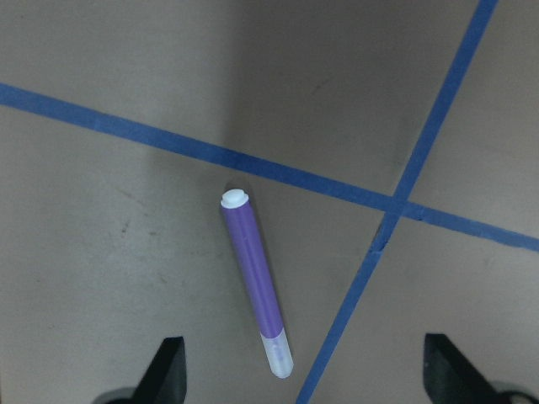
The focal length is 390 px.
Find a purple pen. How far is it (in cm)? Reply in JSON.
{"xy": [242, 227], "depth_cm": 21.3}
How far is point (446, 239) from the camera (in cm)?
24.9
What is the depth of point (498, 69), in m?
0.21
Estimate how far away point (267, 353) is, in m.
0.26
